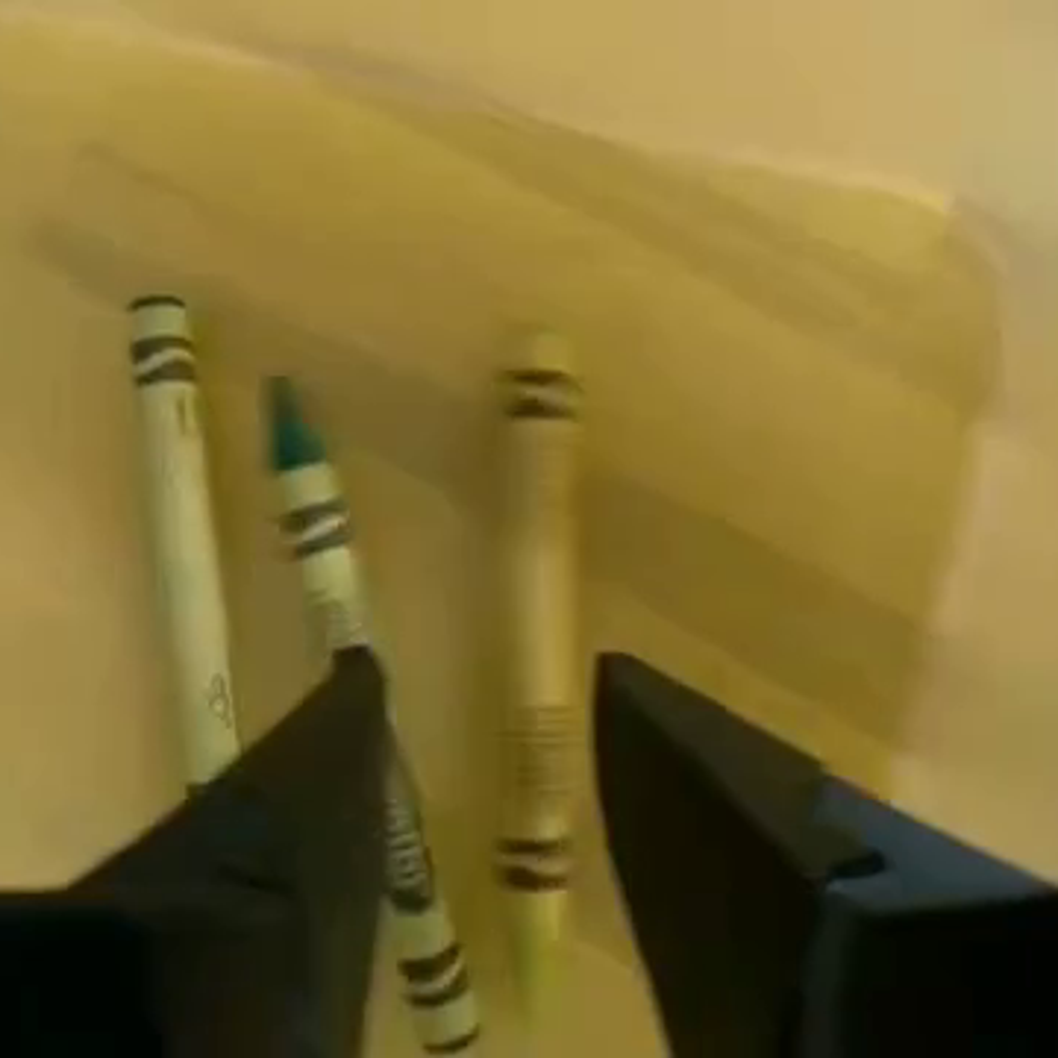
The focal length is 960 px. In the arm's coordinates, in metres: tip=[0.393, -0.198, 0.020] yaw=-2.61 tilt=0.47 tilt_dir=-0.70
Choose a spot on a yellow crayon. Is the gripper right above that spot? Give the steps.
Yellow crayon: at (536, 589)
Where the gripper would land: (519, 674)
Gap right in the picture ≈ 0.002 m
Gap up in the picture ≈ 0.012 m
Picture right, in the arm's axes = (cos(yaw), sin(yaw)) = (cos(-2.61), sin(-2.61)) = (-0.862, -0.507)
Picture up, in the arm's axes = (-sin(yaw), cos(yaw)) = (0.507, -0.862)
Move = gap right * picture right + gap up * picture up = 0.002 * (-0.862, -0.507) + 0.012 * (0.507, -0.862) = (0.004, -0.011) m
Goal = tip + move = (0.393, -0.198) + (0.004, -0.011) = (0.397, -0.209) m
Distance to move = sqrt(0.004^2 + (-0.011)^2) = 0.012 m
Lined up (within 0.02 m)? 0.012 < 0.02, so yes
